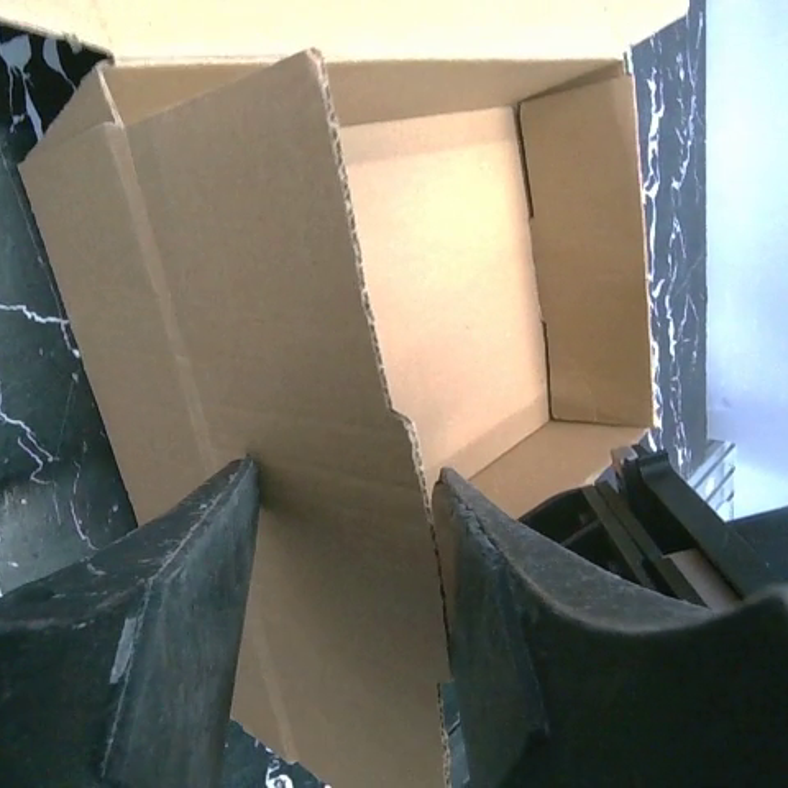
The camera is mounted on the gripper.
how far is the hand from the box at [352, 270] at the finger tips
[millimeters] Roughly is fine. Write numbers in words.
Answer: fifty-five millimetres
